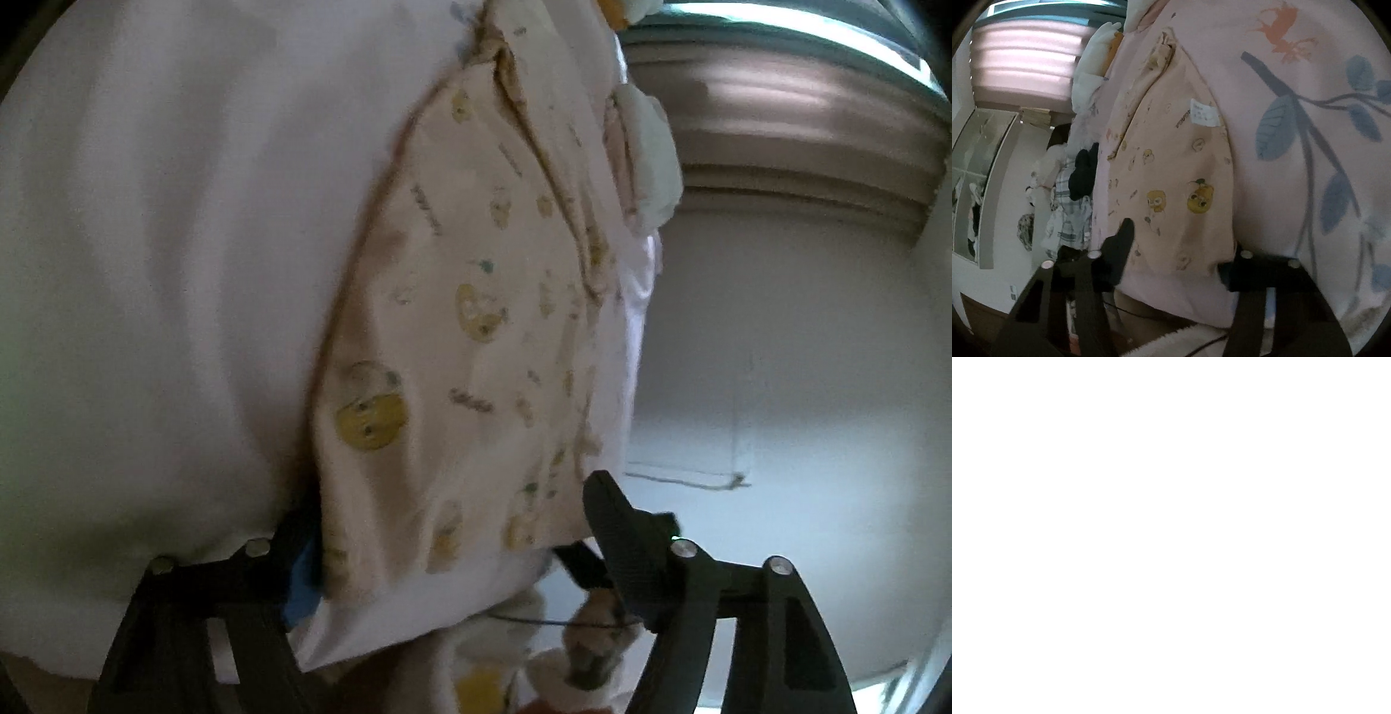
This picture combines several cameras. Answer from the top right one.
Q: I need to know which is nearer the camera, the spot at pixel (1154, 36) or the spot at pixel (1265, 170).
A. the spot at pixel (1154, 36) B. the spot at pixel (1265, 170)
A: B. the spot at pixel (1265, 170)
Q: What distance is the white label at (1205, 112) from the camera at?
A. 7.7 inches B. 4.9 inches
A: B. 4.9 inches
Q: How far do you reckon the white label at (1205, 112) is from the sheet at (1295, 154)?
A. 3.2 inches B. 28.1 inches C. 6.6 inches D. 13.7 inches
A: A. 3.2 inches
Q: For this image, determine the depth of the spot at pixel (1061, 194).
A. 16.7 inches B. 35.1 inches
A: B. 35.1 inches
Q: What's the distance between the spot at pixel (1065, 162) and the spot at pixel (1061, 194)?
A. 39.9 inches B. 11.4 inches C. 21.3 inches
A: B. 11.4 inches
Q: Is the spot at pixel (1065, 162) nearer to the camera than the sheet at (1295, 154), or the other way round?
A. the spot at pixel (1065, 162) B. the sheet at (1295, 154)
A: B. the sheet at (1295, 154)
Q: How far is the spot at pixel (1265, 170) located from the spot at pixel (1154, 36)?
A. 10.9 inches B. 17.8 inches
A: B. 17.8 inches
